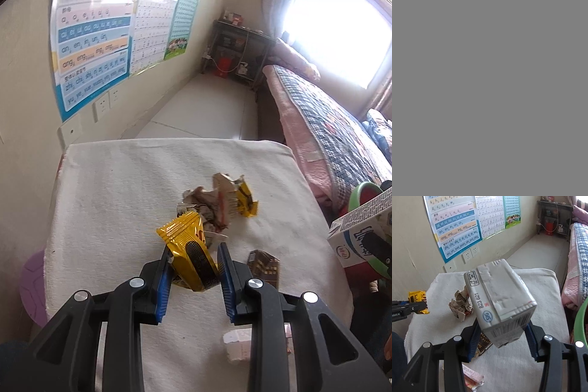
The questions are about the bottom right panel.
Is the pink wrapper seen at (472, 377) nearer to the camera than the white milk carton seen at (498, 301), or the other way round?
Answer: the white milk carton
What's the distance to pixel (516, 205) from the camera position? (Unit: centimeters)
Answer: 98.5 cm
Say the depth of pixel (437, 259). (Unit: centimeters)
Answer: 63.6 cm
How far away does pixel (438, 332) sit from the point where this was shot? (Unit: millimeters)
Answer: 301 mm
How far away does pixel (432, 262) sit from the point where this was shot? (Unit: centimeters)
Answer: 61.1 cm
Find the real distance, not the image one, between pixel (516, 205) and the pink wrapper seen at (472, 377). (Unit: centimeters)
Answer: 154.3 cm
